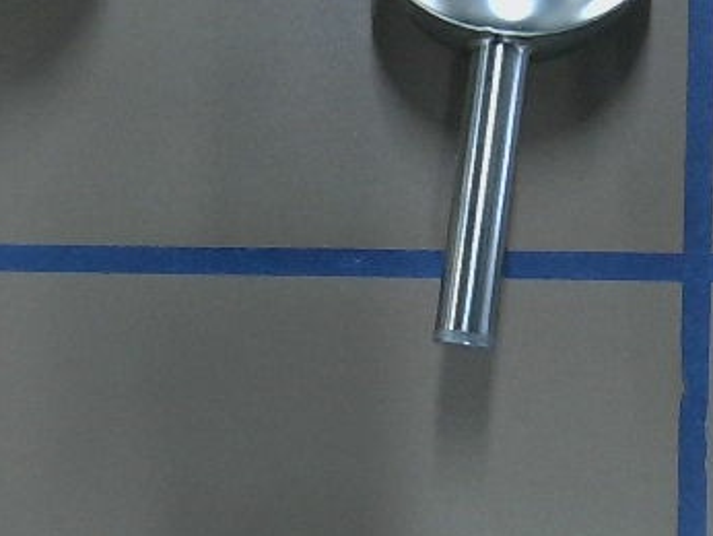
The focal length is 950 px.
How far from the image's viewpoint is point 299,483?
334mm

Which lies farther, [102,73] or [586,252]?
[102,73]

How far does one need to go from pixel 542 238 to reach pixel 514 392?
0.179ft

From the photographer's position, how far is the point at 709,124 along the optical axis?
12.75 inches

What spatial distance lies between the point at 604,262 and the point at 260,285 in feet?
0.396

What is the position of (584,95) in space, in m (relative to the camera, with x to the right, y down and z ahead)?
(0.079, -0.059, 0.329)

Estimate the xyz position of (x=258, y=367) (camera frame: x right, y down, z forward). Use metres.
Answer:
(-0.035, 0.036, 0.338)

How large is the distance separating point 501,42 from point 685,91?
74 mm

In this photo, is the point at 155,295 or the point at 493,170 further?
the point at 155,295

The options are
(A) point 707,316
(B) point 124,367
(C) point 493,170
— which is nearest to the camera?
(C) point 493,170

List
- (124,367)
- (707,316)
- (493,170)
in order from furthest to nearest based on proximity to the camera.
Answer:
(124,367)
(707,316)
(493,170)

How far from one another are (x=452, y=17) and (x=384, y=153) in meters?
0.055

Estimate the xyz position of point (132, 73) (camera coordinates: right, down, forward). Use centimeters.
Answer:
(-8.0, -6.9, 34.7)

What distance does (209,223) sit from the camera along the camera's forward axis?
0.342 m

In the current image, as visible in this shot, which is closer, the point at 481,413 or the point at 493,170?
the point at 493,170

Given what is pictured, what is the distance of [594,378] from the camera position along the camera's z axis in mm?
325

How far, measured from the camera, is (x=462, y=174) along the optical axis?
294 millimetres

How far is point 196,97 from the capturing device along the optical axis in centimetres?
34.4

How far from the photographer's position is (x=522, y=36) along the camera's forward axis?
29.6 cm

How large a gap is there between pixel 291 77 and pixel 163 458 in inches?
5.63

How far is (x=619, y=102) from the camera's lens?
0.327 meters

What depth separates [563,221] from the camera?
328mm
